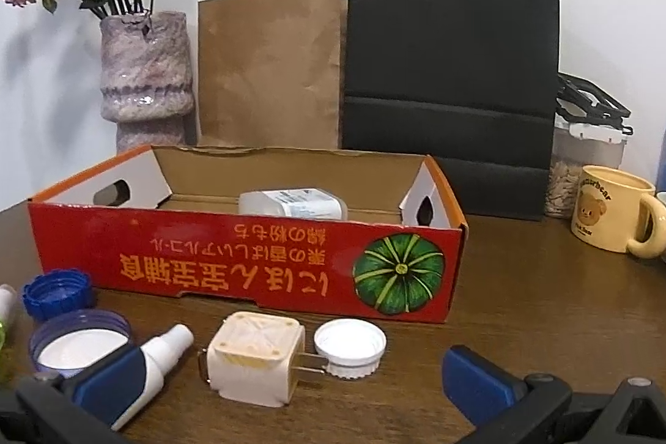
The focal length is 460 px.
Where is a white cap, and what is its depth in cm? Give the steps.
Pixel: (350, 347)
Endpoints: (315, 349), (385, 349)
Size in pixels = 385 − 315 = 70 px
True size ≈ 4.0 cm
Distance = focal length × true size ÷ size in pixels = 460 × 4.0 ÷ 70 = 26.3 cm
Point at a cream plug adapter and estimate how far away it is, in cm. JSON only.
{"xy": [257, 359], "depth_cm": 21.5}
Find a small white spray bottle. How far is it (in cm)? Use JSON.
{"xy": [156, 368], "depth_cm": 22.1}
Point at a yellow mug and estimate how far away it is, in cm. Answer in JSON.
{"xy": [611, 216], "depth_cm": 40.5}
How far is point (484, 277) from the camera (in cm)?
36.3
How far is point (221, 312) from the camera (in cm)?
31.1
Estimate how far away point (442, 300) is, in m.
0.291
